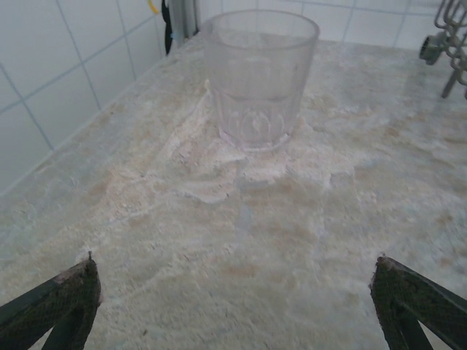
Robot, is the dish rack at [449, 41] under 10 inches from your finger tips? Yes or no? No.
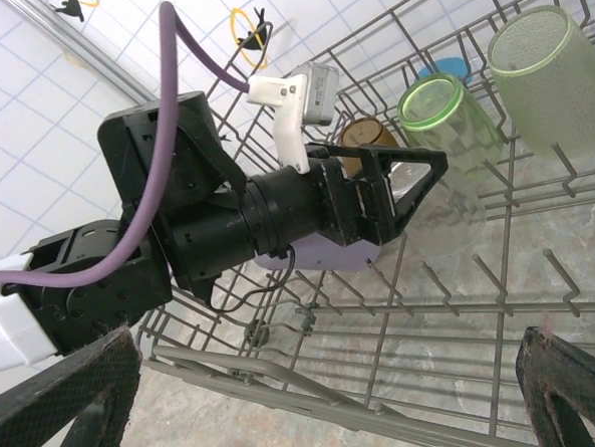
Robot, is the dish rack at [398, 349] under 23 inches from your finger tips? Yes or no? Yes.
